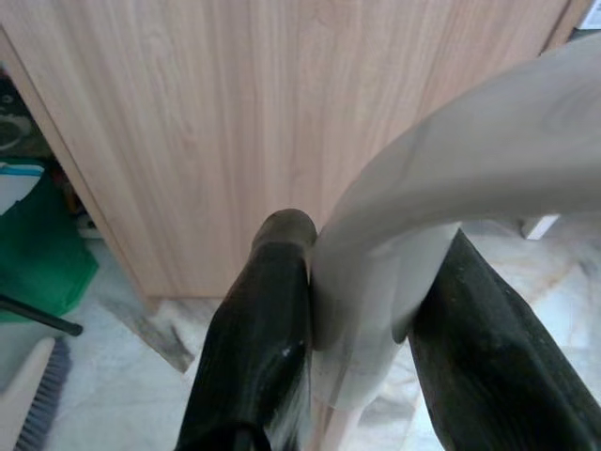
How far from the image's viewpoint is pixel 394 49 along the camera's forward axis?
1.262 ft

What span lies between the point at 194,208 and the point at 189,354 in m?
0.362

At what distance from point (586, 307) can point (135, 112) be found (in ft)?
3.333

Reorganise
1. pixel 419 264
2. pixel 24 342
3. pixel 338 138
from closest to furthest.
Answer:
1. pixel 419 264
2. pixel 338 138
3. pixel 24 342

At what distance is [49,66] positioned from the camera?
396 mm

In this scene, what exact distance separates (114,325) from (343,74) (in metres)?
0.703

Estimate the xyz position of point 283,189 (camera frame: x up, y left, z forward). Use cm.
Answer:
(4.5, 2.7, 53.2)

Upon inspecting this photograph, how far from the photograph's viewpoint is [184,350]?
769mm

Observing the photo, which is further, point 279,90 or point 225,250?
point 225,250

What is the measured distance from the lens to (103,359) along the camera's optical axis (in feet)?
2.473

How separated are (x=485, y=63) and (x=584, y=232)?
0.881 m

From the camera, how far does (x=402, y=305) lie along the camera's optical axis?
0.067 meters

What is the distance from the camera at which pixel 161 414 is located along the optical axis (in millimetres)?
692

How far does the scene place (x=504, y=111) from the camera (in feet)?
0.200

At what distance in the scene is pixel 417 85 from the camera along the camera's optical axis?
16.30 inches

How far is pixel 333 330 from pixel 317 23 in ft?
1.177

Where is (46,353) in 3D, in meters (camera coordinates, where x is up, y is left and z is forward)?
(-0.261, 0.505, 0.742)

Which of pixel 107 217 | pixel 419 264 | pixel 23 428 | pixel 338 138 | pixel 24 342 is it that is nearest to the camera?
pixel 419 264

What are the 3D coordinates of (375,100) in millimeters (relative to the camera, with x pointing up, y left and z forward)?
(137, -82, 428)

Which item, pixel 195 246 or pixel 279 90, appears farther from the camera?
pixel 195 246

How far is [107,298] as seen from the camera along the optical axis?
836mm

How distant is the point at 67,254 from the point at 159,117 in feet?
1.773
